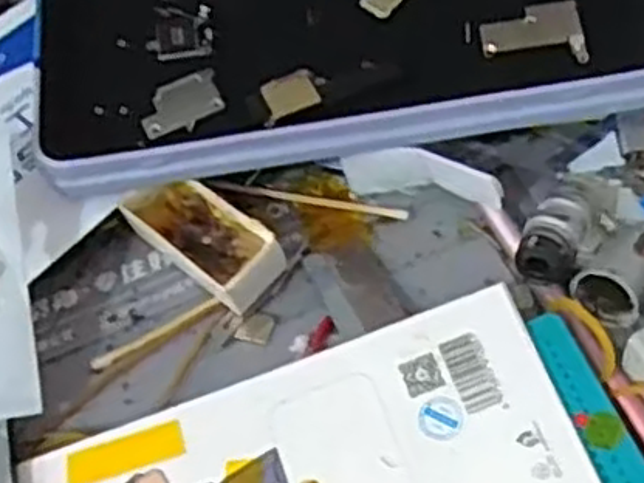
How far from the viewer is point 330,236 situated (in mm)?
300

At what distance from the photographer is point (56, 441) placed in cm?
26.4

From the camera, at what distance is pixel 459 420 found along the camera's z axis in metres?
0.254

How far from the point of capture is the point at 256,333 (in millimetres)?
284

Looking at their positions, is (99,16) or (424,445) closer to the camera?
(424,445)

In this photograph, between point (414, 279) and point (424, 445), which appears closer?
point (424, 445)

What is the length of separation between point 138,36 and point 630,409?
0.607 ft

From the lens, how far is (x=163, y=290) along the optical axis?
0.969 feet

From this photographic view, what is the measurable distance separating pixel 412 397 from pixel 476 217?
68mm

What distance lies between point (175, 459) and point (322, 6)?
145 millimetres

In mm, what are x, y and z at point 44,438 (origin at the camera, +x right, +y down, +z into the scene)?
(-74, 53, 266)

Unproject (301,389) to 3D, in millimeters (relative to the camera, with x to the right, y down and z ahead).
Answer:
(-5, 40, 264)

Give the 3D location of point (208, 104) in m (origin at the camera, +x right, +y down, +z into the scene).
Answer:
(-0.034, -0.041, 0.294)

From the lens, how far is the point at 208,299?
11.53 inches

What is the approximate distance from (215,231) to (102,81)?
0.191ft

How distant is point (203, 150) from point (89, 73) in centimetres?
5.0

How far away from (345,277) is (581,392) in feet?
0.254

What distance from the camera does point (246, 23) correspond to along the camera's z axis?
0.307m

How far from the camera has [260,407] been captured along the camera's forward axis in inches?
10.32

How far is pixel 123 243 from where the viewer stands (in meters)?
0.304
